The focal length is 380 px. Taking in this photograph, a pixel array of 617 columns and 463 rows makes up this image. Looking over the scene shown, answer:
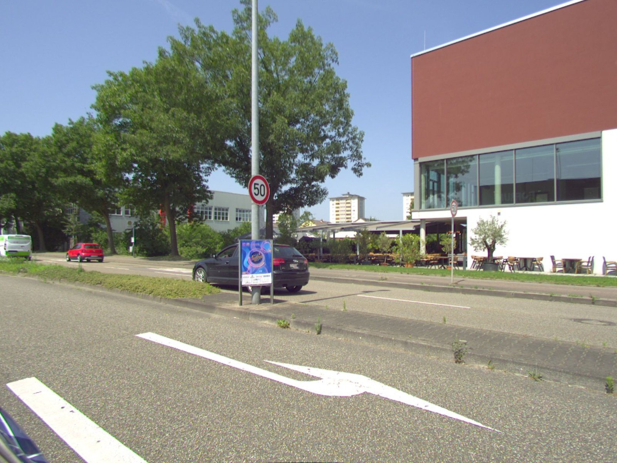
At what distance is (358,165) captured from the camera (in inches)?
913

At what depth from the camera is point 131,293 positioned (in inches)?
381

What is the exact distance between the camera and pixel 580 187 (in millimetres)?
36280

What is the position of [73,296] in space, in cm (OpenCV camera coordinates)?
(-621, 167, 1016)

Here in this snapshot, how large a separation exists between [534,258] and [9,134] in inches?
2519

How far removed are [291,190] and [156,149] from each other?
8.34 m

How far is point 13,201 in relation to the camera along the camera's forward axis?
49.2 m

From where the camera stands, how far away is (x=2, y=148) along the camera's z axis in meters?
54.3

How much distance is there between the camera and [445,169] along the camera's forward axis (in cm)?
2502

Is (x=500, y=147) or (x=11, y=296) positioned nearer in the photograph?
(x=11, y=296)

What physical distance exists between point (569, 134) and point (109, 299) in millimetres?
22991

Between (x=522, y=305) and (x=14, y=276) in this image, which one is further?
(x=14, y=276)

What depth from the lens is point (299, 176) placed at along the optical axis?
73.2ft

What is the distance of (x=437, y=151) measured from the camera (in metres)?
25.4

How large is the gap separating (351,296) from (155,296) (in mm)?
5180

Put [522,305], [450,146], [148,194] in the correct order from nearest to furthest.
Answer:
[522,305] → [450,146] → [148,194]

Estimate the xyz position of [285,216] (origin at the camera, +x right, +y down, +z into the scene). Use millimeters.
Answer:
(-1582, -1038, 26695)

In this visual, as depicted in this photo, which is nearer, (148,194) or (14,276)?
(14,276)

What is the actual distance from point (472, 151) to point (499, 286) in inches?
522

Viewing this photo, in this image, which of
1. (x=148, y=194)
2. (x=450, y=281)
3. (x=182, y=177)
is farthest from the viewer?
(x=148, y=194)

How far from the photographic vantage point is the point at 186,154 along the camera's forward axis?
21.3 m

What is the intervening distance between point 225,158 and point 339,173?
7.25 m

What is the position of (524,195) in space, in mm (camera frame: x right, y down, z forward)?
(15946, -2546, 28342)
